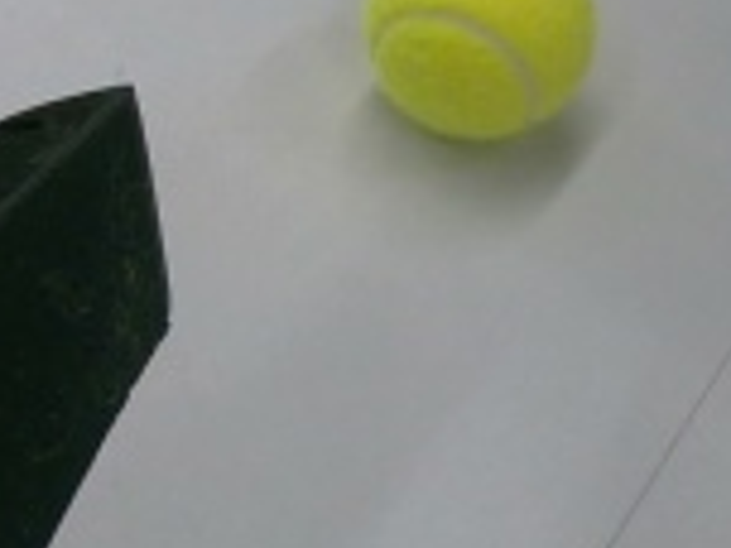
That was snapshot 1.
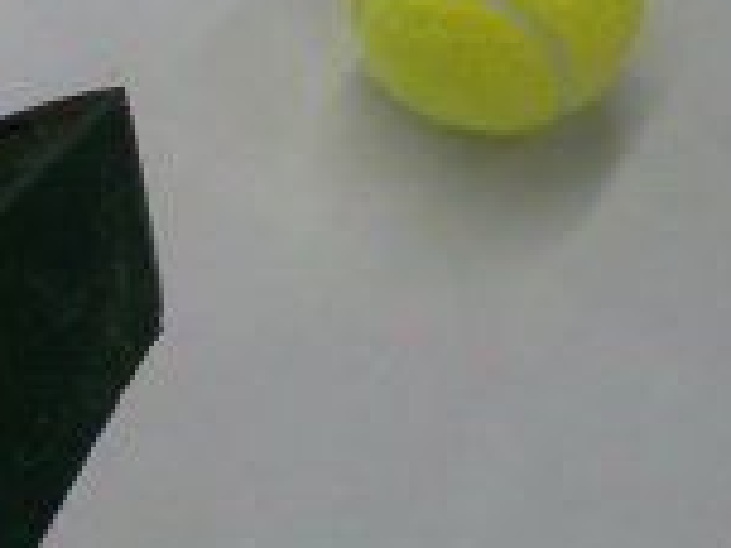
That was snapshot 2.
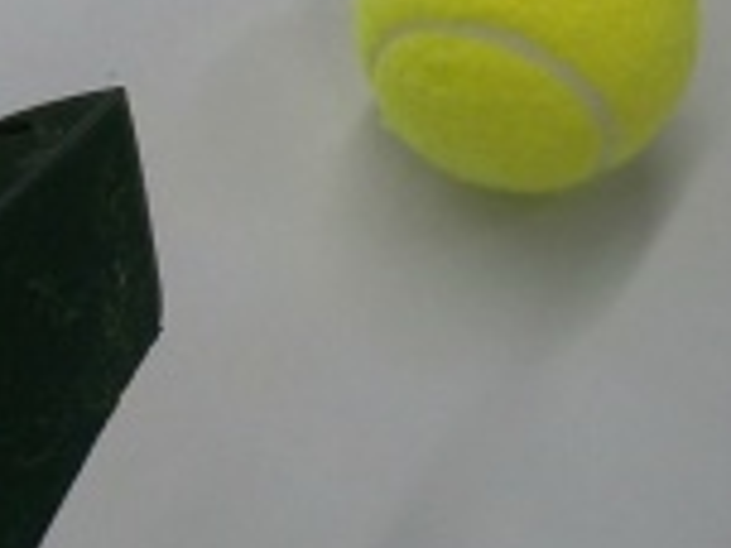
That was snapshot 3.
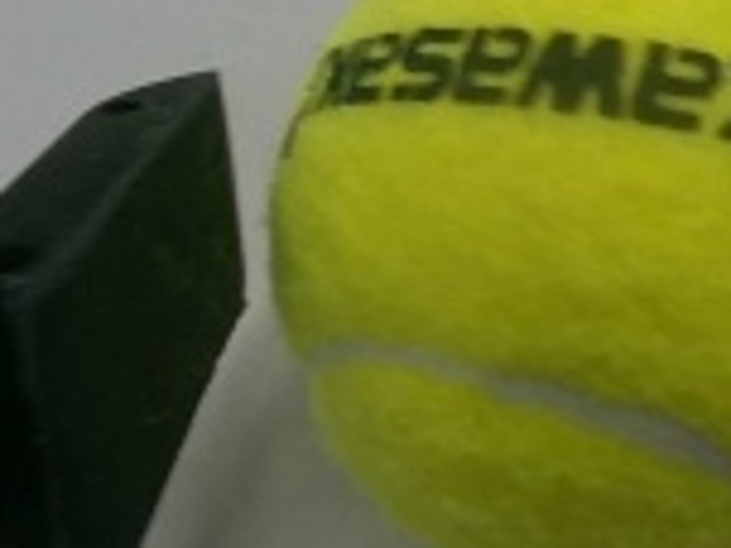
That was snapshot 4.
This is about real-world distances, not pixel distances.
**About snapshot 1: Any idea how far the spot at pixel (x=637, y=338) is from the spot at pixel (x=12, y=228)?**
22.3 cm

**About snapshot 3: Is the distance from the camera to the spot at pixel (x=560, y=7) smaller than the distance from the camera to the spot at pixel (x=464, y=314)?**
yes

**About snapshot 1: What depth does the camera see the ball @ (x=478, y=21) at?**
26.9 cm

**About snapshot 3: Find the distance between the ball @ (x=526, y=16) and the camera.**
17.0 cm

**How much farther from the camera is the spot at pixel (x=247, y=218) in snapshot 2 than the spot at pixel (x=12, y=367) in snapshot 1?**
15.5 cm

